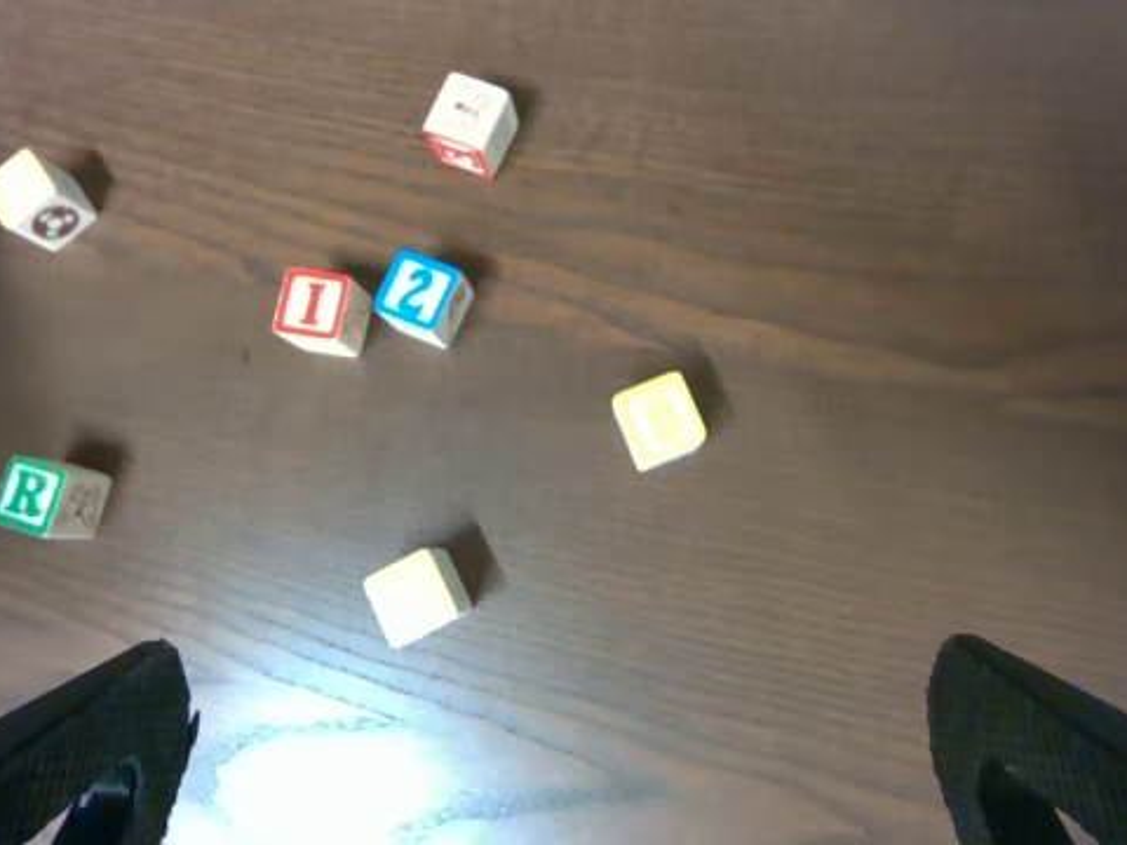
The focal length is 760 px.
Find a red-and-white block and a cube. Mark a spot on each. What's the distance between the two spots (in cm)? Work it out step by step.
Red-and-white block: pixel (322, 318), depth ≈ 32.7 cm
Cube: pixel (473, 116), depth ≈ 33.4 cm
Gap in the image plane ≈ 11.0 cm
Depth gap = 33.4 - 32.7 = 0.7 cm
Straight-line distance = √(gap in the image plane² + depth gap²) = √(11.0² + 0.7²) = 11.0 cm
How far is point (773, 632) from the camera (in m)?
0.312
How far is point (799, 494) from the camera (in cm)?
32.0
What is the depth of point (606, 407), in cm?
33.6
